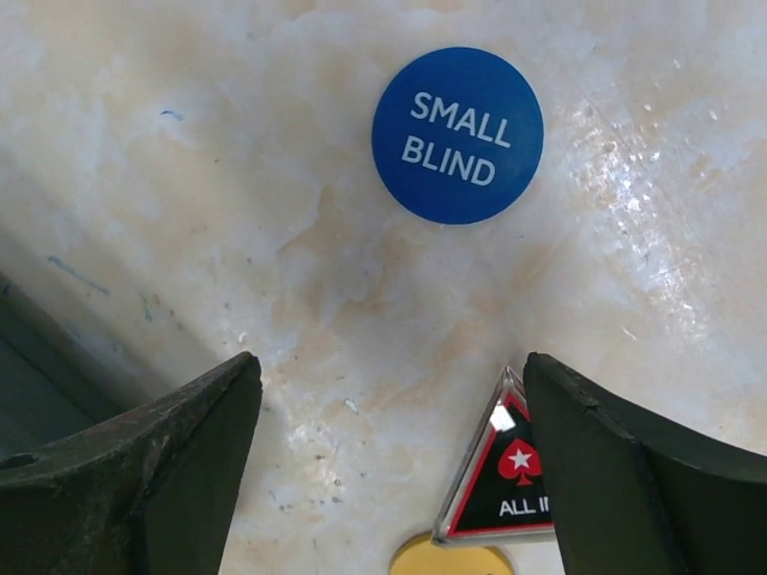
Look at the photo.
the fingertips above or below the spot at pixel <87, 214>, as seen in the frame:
Below
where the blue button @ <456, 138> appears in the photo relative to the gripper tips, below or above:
Above
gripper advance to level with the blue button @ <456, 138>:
0.048 m
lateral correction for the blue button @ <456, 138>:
Right
